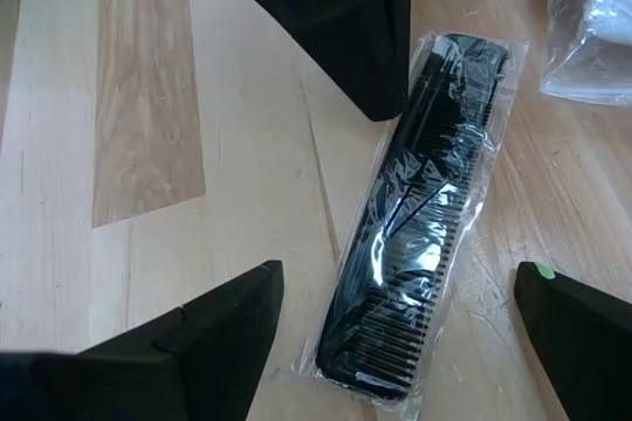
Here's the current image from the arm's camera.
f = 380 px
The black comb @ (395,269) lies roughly 8 millimeters from the fingertips.
